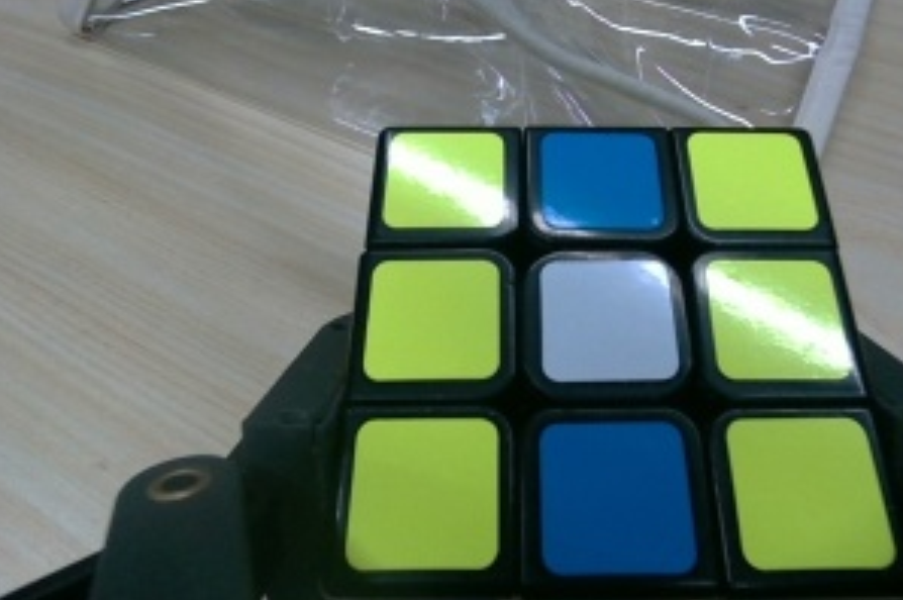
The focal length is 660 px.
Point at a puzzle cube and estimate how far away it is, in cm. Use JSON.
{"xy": [604, 362], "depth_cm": 6.4}
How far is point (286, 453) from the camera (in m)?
0.063
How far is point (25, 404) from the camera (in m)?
0.158
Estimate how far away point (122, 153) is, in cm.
20.0
